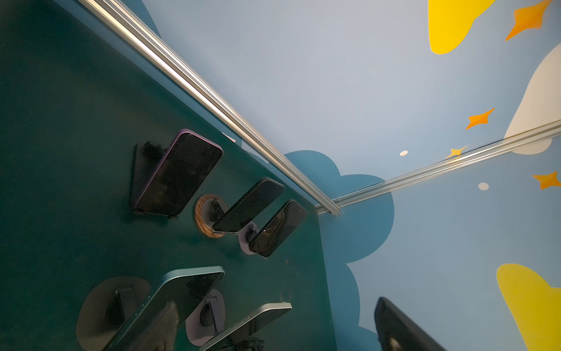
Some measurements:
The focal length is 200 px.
> Which way and how far, horizontally and vertically, to line the fingers up with the purple-edged phone at pixel (191,156)? [cm]
Left by 11.7 centimetres, up by 0.8 centimetres.
> how far is the purple-edged phone at pixel (191,156) in front of gripper along the direction its pointing
[cm]
21.2 centimetres.
